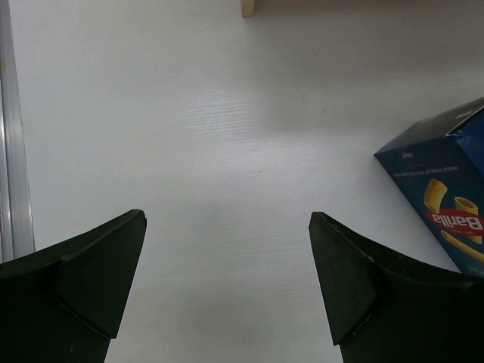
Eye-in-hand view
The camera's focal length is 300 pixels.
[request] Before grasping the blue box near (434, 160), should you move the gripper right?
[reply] Yes
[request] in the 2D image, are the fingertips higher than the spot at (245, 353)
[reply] Yes
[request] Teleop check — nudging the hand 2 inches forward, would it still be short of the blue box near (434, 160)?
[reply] Yes
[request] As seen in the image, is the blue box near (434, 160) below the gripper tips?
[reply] No
